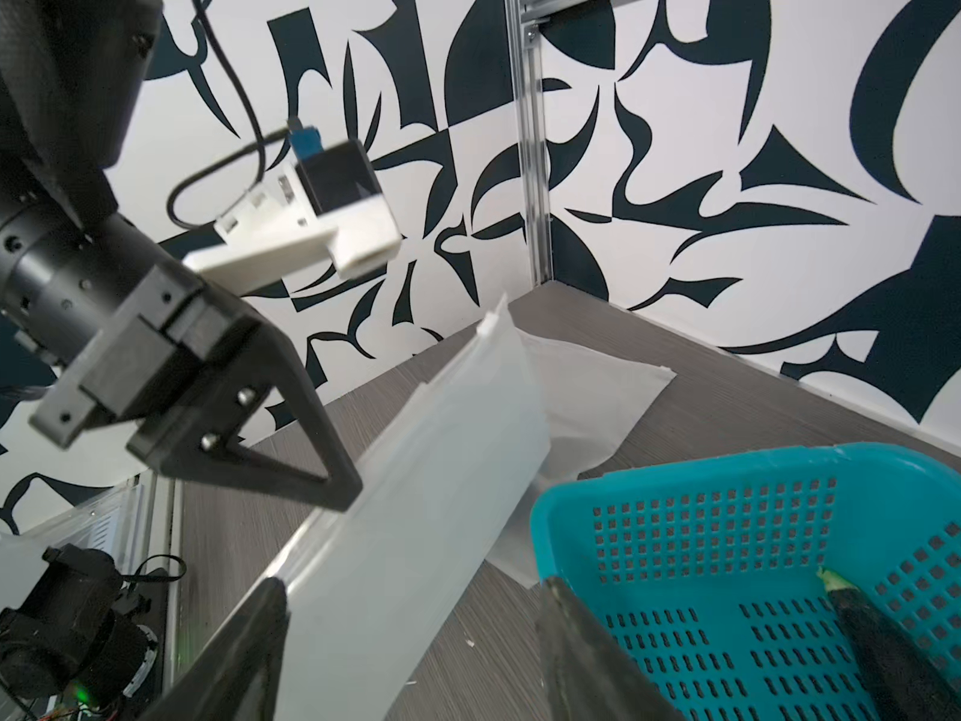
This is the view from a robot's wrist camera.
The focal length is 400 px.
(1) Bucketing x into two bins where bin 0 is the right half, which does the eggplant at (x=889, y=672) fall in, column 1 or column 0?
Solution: column 0
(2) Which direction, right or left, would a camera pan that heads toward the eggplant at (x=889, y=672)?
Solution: right
